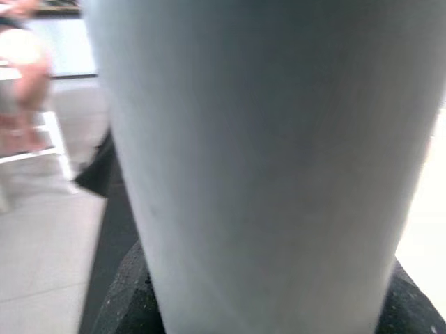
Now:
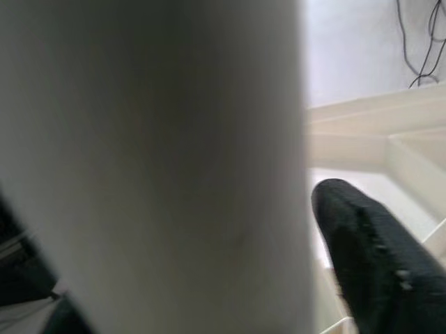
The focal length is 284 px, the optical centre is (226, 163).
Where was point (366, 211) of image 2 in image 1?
on the gripper
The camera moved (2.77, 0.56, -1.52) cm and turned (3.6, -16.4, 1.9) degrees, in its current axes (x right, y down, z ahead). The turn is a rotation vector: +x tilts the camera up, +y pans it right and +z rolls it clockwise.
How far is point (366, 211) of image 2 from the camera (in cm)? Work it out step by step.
Same point in image 1: it moves with the camera, so can't triangulate
Depth by eye ≈ 7.0 cm
